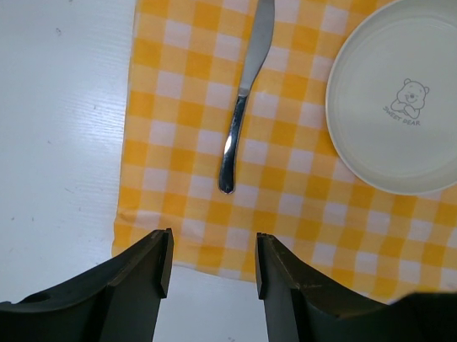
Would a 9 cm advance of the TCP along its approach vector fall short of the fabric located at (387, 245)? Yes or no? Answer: Yes.
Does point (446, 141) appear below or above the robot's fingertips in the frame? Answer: Above.
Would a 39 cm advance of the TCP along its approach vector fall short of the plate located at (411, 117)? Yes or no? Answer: No.
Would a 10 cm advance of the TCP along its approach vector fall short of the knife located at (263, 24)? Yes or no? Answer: Yes.
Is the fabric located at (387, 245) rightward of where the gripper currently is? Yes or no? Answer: Yes.
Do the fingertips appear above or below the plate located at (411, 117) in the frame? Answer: Below.
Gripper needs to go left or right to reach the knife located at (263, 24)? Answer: Right.
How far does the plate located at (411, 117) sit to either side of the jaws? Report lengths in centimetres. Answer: Right by 20.8 cm.
